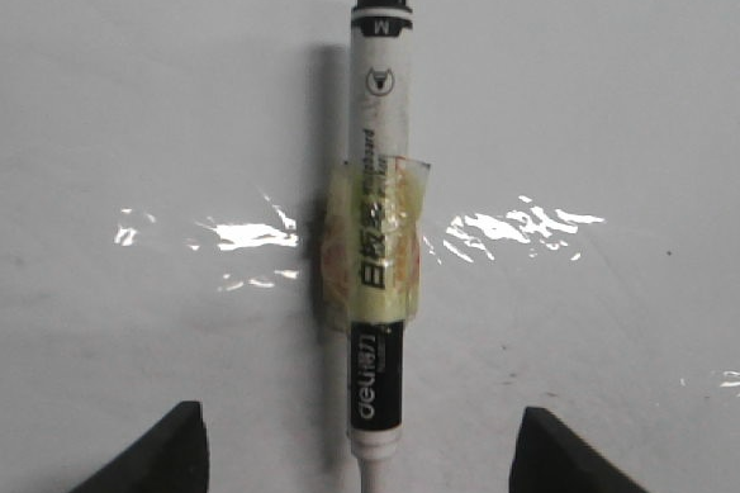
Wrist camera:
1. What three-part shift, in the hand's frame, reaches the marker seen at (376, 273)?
0.4cm right / 1.6cm up / 4.9cm forward
